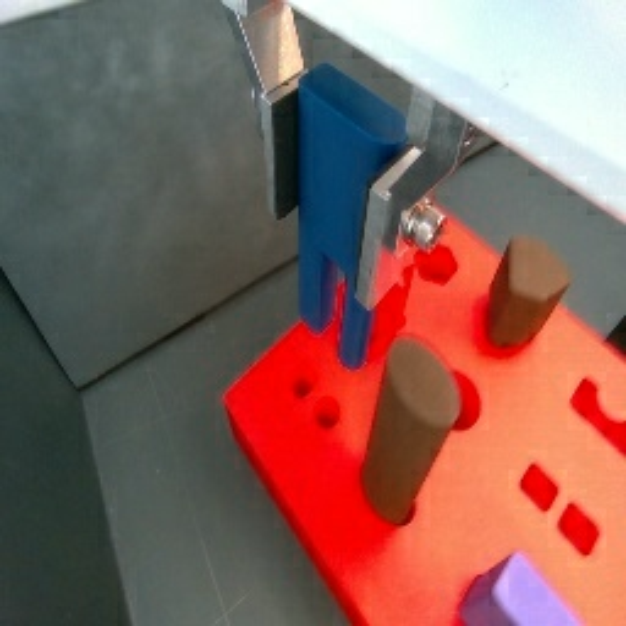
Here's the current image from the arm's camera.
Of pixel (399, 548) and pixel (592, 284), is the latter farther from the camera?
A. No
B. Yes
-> B.
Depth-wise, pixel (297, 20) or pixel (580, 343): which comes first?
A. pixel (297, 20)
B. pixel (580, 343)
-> B.
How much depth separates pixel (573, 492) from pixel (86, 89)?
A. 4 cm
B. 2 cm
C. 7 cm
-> C.
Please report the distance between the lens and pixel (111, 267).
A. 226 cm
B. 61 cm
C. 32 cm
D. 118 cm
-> C.
